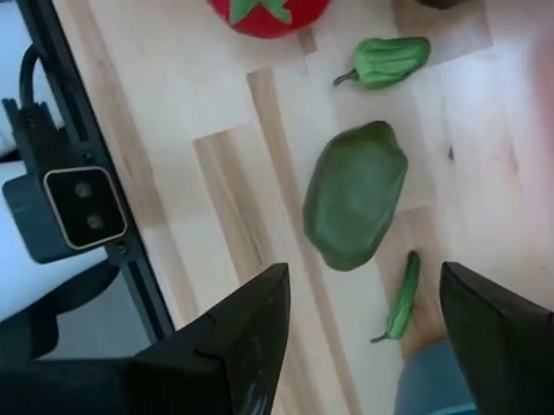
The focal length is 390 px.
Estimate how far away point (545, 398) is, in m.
0.063
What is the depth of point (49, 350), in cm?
55.1
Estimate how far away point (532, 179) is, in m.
0.213
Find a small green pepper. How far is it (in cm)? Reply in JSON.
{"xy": [387, 58], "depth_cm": 19.1}
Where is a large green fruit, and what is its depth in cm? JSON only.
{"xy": [361, 171], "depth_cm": 18.2}
